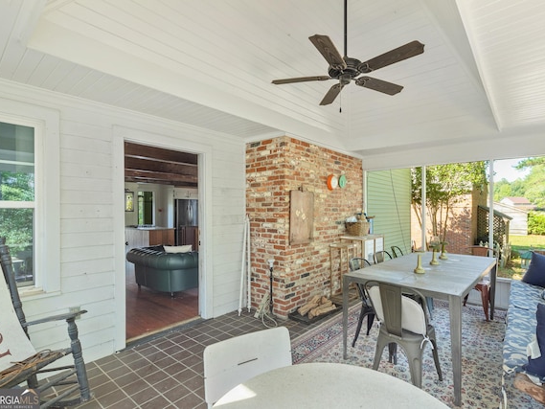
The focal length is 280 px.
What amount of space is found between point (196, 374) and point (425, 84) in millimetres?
4326

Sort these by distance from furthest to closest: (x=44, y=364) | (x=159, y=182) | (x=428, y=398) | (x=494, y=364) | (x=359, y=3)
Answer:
(x=159, y=182), (x=359, y=3), (x=494, y=364), (x=44, y=364), (x=428, y=398)

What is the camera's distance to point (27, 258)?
8.31ft

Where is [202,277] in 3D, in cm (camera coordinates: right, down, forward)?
(-91, 96, 377)

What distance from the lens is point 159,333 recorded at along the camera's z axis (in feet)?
10.9

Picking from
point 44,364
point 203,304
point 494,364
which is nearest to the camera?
point 44,364

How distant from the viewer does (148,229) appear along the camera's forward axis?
8.22 metres

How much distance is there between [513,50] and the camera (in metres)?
1.98

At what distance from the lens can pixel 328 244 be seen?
14.9ft

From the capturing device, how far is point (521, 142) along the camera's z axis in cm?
390

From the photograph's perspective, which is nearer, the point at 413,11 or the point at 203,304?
the point at 413,11

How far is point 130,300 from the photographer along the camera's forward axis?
4541mm

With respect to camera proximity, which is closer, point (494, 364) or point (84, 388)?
point (84, 388)

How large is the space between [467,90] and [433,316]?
3.02 m

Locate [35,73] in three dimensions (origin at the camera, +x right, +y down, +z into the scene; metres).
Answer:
(-1.81, -1.01, 2.25)

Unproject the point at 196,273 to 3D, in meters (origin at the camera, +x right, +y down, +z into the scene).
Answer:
(-1.23, 1.13, 4.69)

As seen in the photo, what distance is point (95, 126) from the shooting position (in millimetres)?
2814

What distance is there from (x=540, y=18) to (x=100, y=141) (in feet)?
11.8

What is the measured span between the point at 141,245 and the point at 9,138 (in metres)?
6.31

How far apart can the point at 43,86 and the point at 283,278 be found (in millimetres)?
3142

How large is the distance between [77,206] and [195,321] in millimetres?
1947

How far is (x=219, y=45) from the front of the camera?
9.33 ft
